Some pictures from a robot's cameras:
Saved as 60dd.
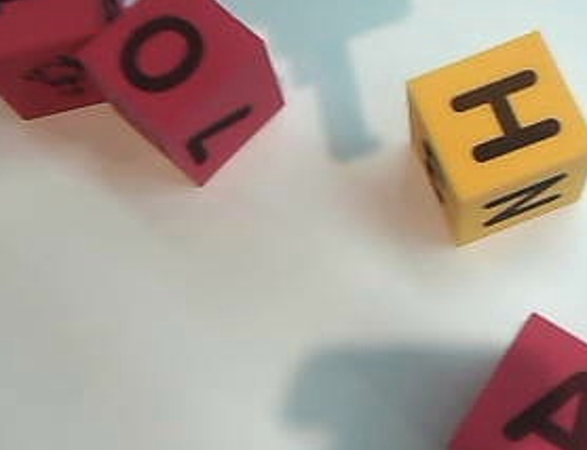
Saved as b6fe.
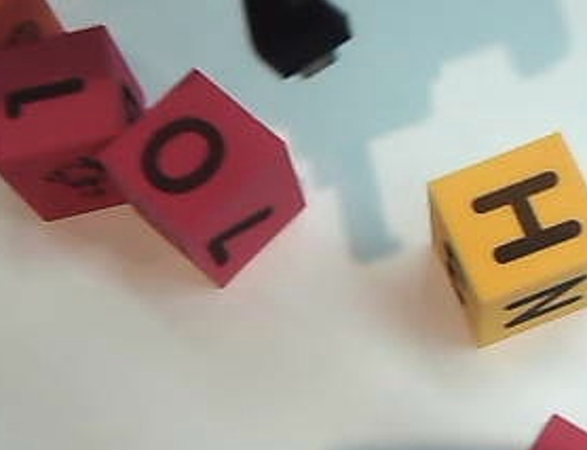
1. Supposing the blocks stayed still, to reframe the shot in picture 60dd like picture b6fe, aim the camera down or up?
Up.
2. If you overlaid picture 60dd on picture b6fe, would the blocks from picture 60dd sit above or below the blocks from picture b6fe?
Above.
